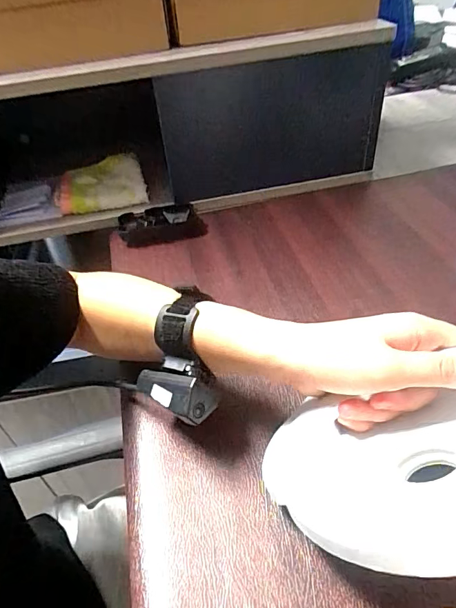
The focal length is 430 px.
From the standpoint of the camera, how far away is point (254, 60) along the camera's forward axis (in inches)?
22.29

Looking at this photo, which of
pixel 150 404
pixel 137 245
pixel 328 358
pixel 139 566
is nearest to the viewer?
pixel 328 358

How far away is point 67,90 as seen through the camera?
1.747 ft

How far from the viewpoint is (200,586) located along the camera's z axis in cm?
28.2

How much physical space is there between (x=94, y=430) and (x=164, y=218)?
0.999 feet

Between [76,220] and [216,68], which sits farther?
[76,220]

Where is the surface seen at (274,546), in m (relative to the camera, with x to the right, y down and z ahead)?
(0.033, 0.176, 0.298)

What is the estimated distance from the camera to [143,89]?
1.755 feet

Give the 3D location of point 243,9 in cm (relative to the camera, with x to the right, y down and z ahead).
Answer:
(2.0, -40.2, 62.1)

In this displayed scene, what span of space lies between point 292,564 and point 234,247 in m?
0.402

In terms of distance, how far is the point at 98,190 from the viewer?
0.682m

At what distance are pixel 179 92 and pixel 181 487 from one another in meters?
0.489

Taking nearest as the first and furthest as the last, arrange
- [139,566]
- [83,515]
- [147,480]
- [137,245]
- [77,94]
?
[139,566], [147,480], [83,515], [77,94], [137,245]

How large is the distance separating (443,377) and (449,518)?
0.244 feet

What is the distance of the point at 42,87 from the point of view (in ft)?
1.740

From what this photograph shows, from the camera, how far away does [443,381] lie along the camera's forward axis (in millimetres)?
245

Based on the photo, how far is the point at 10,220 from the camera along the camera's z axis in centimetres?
65.1

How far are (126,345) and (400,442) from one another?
22.8 cm

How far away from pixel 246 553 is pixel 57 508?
32.9 centimetres

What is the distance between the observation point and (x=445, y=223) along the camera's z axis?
0.577 meters

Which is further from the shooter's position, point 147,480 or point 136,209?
point 136,209

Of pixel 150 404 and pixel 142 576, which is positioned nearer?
pixel 142 576

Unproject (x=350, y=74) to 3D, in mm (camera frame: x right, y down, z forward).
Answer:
(163, -304, 601)
